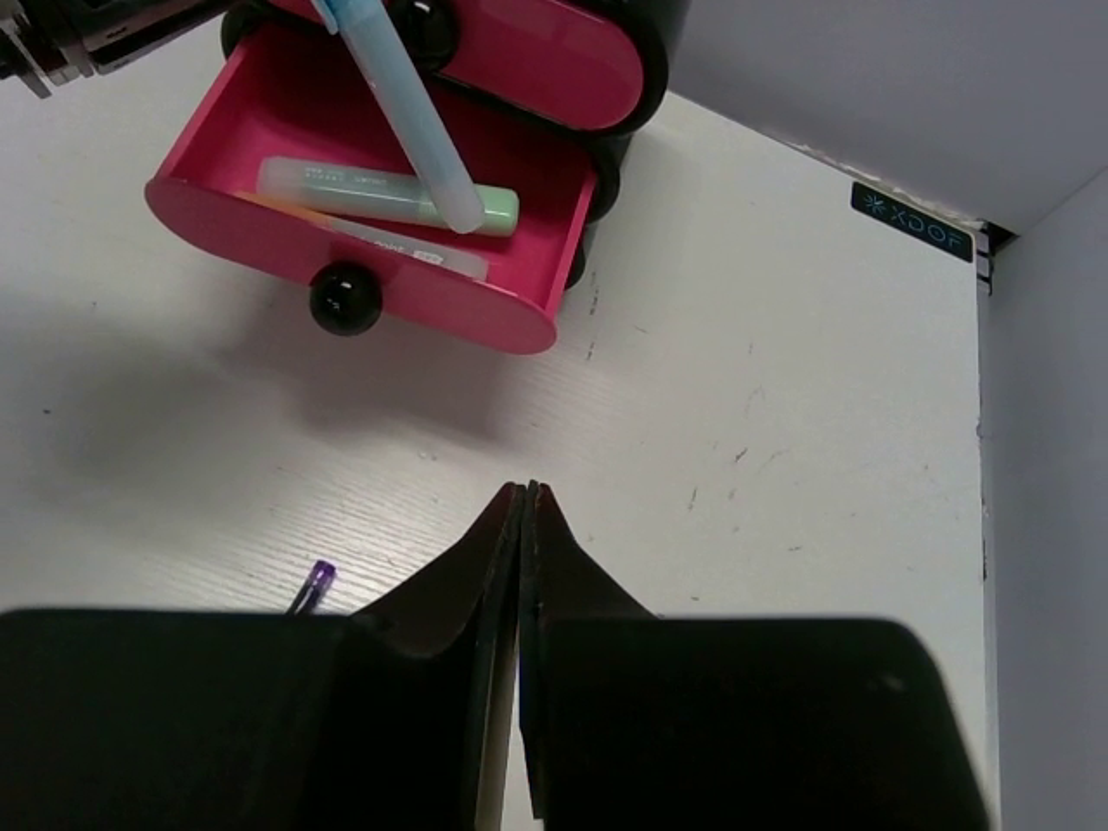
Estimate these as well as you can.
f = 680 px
**From this photo, how wide is the round black knob at column 343, row 298?
A. 1.3 cm
B. 2.8 cm
C. 12.9 cm
D. 6.0 cm**
B

**what depth is the pale green marker at column 333, row 189 at
A. 124.4 cm
B. 61.4 cm
C. 252.0 cm
D. 30.3 cm**
D

**Can you tell me which is farther away, the pink plastic drawer at column 289, row 94 or the round black knob at column 343, row 298?
A. the round black knob
B. the pink plastic drawer**
B

